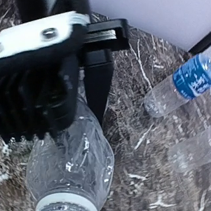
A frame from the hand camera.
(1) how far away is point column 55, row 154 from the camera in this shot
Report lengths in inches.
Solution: 4.5
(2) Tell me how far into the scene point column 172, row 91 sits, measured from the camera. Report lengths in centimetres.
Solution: 42.4
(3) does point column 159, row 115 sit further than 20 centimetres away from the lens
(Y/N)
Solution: Y
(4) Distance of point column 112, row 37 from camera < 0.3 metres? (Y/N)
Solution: Y
